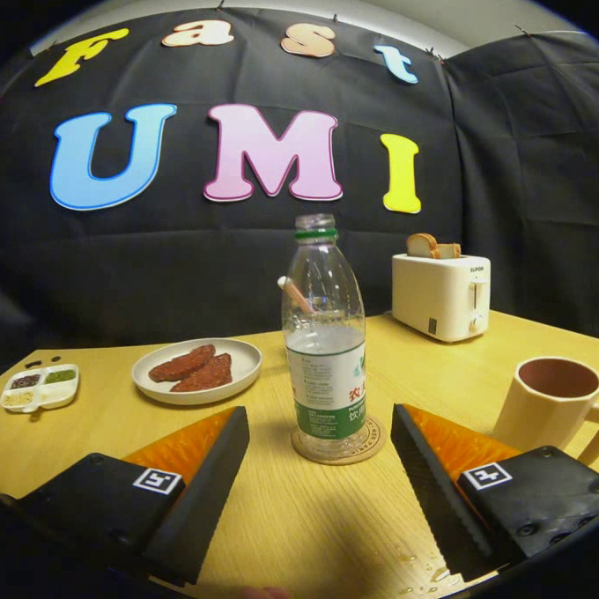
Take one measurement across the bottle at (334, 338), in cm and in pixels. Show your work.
Real size: about 5.8 cm
Edges: (284, 345), (365, 334)
Size in pixels = sqrt((365 - 284)^2 + (345 - 334)^2) = 82 px
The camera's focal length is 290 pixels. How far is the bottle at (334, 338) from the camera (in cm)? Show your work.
Distance from the camera = focal length * real size / size in pixels = 290 * 5.8 / 82 = 20.5 cm
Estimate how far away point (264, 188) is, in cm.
59.1
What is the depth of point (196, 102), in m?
0.482
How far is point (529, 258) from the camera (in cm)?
83.1
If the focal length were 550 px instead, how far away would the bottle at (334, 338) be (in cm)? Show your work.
Distance from the camera = focal length * real size / size in pixels = 550 * 5.8 / 82 = 38.9 cm
